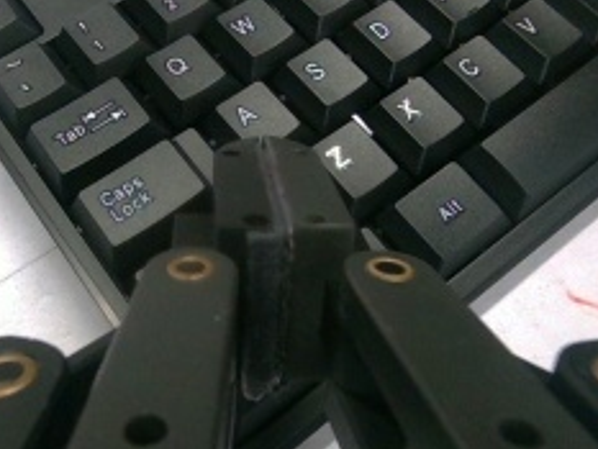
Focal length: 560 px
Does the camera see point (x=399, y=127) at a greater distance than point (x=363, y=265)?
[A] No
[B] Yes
[B] Yes
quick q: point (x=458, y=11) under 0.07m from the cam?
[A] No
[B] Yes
[A] No
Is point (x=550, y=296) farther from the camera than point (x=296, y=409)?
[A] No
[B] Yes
[B] Yes
